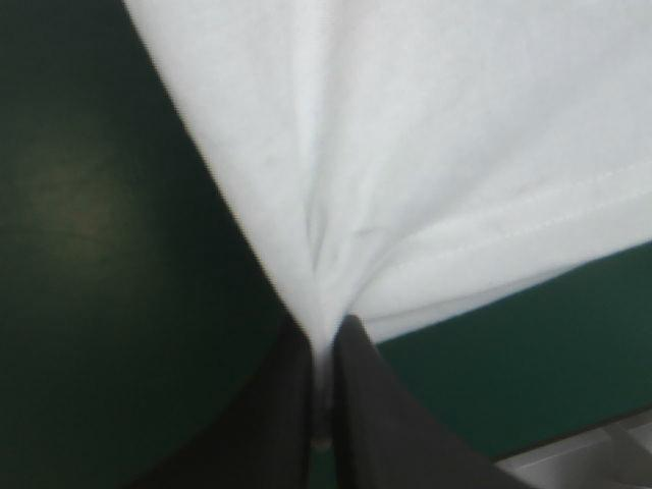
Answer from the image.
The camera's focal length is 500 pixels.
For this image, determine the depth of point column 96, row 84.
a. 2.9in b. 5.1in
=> b.
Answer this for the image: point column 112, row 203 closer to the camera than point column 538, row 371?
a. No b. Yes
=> b.
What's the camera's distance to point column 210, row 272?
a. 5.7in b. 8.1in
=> a.
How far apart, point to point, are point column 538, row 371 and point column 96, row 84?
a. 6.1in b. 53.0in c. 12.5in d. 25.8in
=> a.
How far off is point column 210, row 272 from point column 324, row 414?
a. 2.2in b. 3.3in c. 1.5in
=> a.
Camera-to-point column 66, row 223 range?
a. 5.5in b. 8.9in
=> a.
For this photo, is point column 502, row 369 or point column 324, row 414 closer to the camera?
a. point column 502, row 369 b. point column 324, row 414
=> b.
